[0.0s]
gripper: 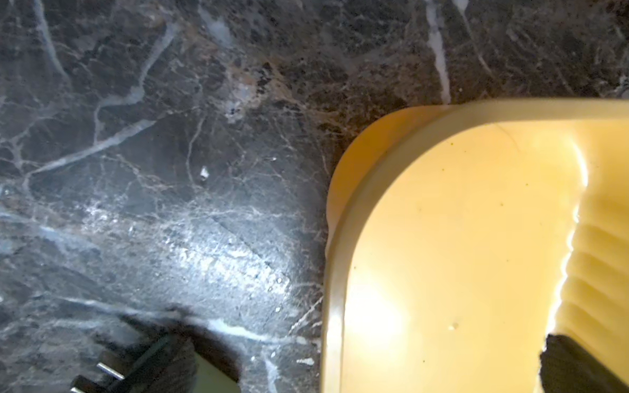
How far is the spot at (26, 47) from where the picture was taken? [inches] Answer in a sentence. The spot at (26, 47) has a depth from the camera of 5.1 inches.
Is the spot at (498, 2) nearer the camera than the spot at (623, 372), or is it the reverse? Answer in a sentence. Of the spot at (498, 2) and the spot at (623, 372), the shallower in depth is the spot at (498, 2).
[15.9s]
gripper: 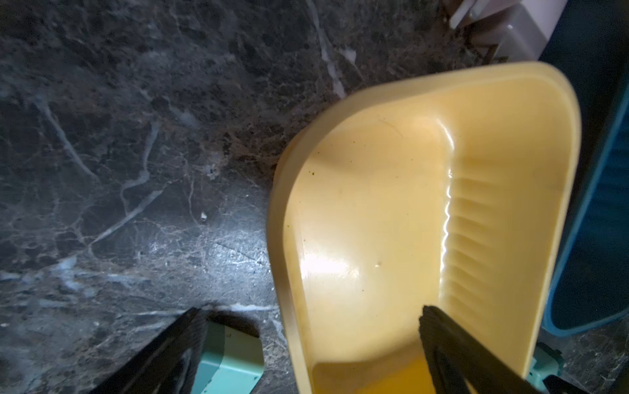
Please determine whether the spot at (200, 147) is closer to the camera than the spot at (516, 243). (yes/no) yes
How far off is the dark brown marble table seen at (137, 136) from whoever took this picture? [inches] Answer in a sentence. The dark brown marble table seen at (137, 136) sits 4.4 inches from the camera.
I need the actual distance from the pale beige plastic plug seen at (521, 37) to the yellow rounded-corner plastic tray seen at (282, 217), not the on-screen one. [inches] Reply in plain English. Straight-line distance, the pale beige plastic plug seen at (521, 37) to the yellow rounded-corner plastic tray seen at (282, 217): 7.0 inches.
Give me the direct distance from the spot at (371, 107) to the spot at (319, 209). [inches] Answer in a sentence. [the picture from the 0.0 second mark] The real-world distance between the spot at (371, 107) and the spot at (319, 209) is approximately 1.9 inches.
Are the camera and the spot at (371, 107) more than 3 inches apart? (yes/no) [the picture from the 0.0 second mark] yes
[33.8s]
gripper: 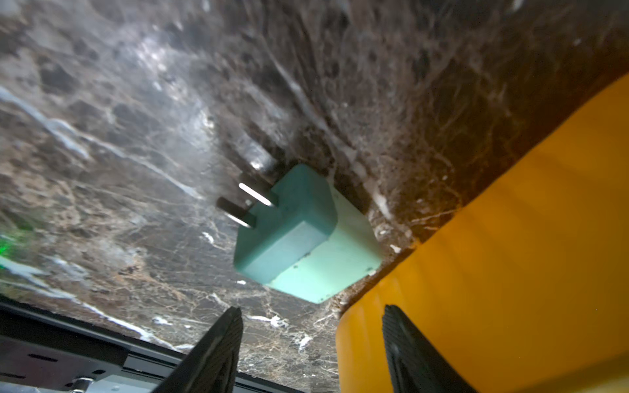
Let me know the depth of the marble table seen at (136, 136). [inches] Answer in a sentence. Measured from the camera, the marble table seen at (136, 136) is 2.9 inches away.
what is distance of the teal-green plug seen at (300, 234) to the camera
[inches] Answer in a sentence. From the viewpoint of this photo, the teal-green plug seen at (300, 234) is 2.8 inches away.
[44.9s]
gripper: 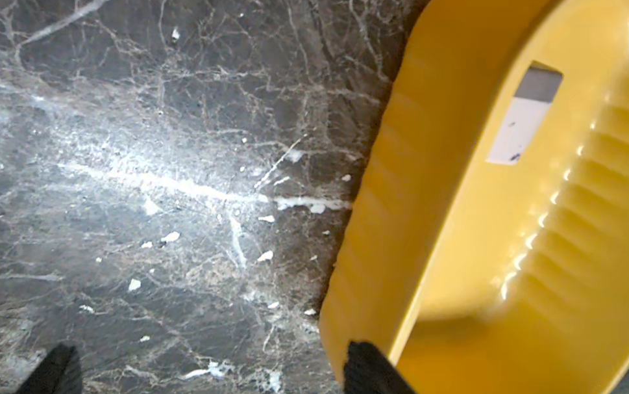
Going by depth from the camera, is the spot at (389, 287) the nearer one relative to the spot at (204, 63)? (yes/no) no
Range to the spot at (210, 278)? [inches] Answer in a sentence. The spot at (210, 278) lies at roughly 9.1 inches from the camera.
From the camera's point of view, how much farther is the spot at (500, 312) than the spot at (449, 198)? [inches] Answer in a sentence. Seen from the camera, the spot at (500, 312) lies further off than the spot at (449, 198) by about 6.6 inches.
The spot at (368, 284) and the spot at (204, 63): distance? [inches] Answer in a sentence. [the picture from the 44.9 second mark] Measured in 3D, the distance from the spot at (368, 284) to the spot at (204, 63) is 4.7 inches.
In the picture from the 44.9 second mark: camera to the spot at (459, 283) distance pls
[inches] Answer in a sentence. From where the picture was taken, the spot at (459, 283) is about 12.2 inches away.
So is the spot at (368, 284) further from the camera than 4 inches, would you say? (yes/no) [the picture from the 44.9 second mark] yes
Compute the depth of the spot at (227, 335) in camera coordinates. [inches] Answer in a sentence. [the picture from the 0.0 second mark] The picture puts the spot at (227, 335) at a depth of 7.0 inches.
